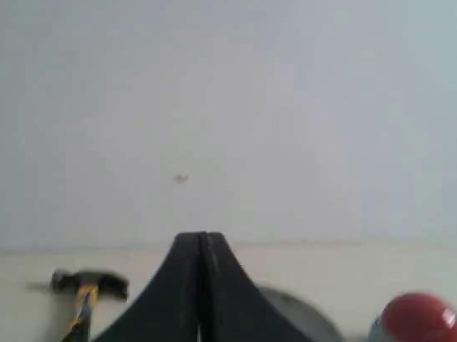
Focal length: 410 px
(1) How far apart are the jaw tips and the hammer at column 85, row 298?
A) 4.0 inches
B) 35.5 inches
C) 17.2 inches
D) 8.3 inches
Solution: C
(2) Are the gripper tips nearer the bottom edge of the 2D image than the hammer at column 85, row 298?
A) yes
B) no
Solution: B
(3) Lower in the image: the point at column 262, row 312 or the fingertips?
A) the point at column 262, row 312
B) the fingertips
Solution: A
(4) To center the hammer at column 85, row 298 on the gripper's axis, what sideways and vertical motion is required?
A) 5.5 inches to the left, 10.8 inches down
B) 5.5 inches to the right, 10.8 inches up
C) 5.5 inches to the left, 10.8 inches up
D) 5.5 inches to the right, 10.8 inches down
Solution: A
